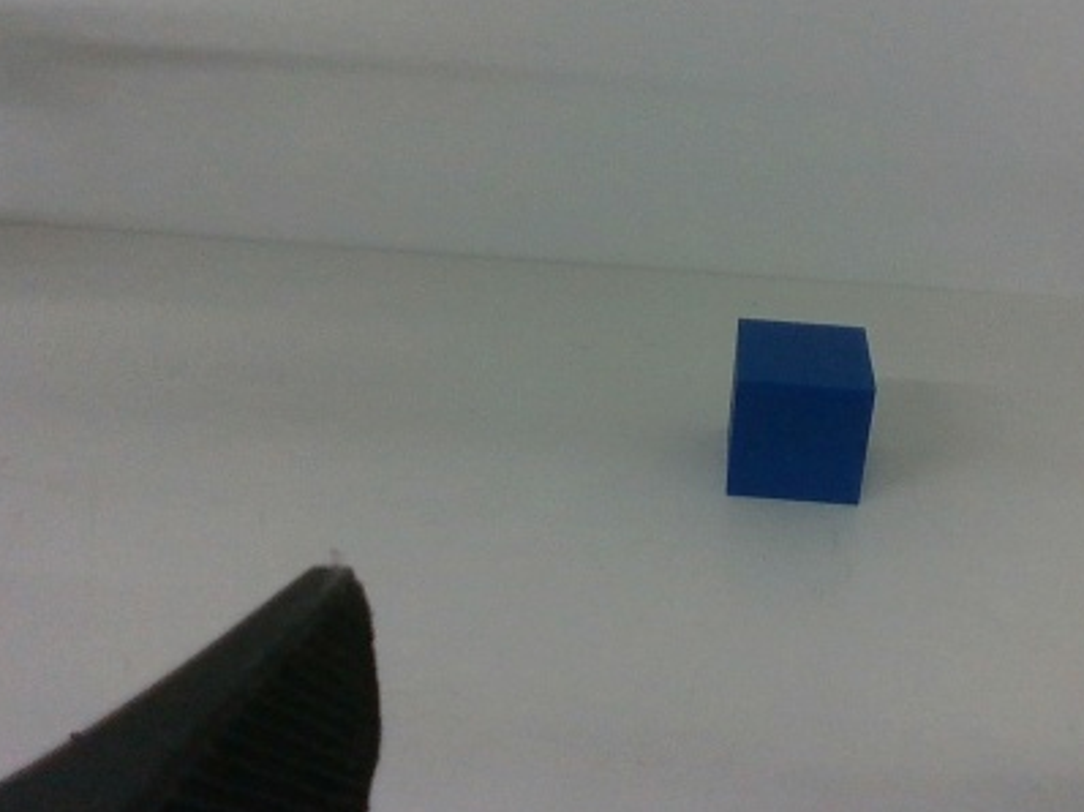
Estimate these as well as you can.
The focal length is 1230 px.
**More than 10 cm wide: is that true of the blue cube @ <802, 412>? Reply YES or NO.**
NO

